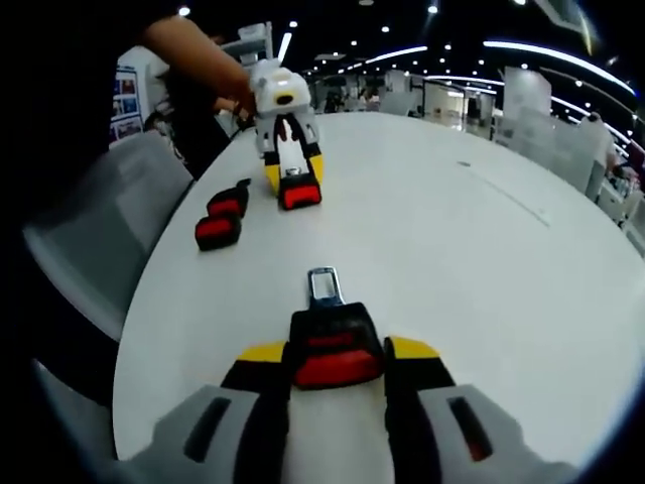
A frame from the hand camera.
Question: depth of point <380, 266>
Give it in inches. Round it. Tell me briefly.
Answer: In this image, the depth of point <380, 266> is roughly 7 in.

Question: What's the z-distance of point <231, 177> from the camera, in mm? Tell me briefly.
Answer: In camera coordinates, point <231, 177> has a depth of 411 mm.

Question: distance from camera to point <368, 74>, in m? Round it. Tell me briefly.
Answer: The distance from the camera to point <368, 74> is 4.47 m.

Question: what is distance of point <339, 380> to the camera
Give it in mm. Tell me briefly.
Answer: Looking through the camera, point <339, 380> is about 92 mm away.

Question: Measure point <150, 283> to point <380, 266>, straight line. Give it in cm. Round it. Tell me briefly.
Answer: Between point <150, 283> and point <380, 266>, the distance is 25 cm.

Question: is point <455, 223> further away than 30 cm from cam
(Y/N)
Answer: N.

